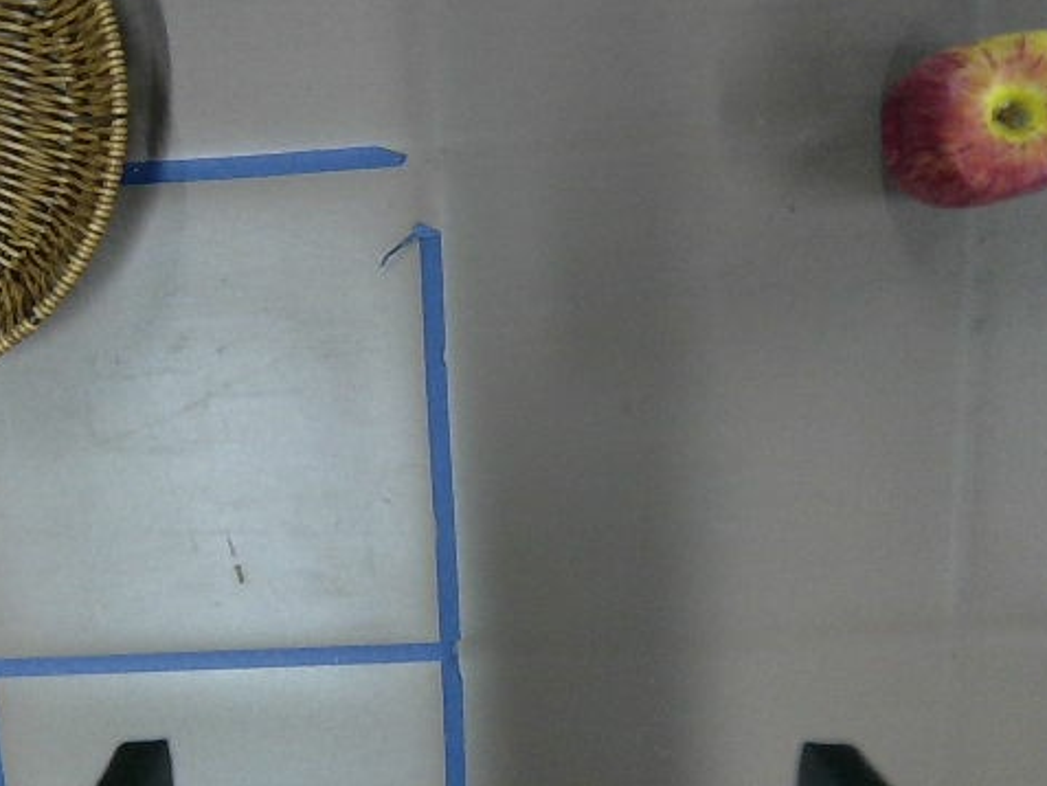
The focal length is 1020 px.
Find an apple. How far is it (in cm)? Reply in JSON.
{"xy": [980, 119], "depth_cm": 37.5}
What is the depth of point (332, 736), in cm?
50.1
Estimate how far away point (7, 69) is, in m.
0.443
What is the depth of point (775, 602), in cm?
47.7
